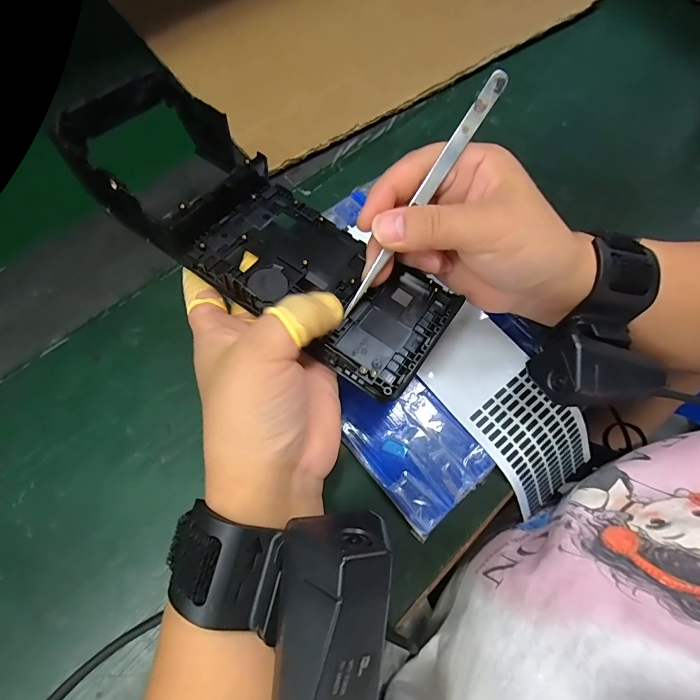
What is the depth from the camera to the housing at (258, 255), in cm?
21.3
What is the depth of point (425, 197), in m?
0.19
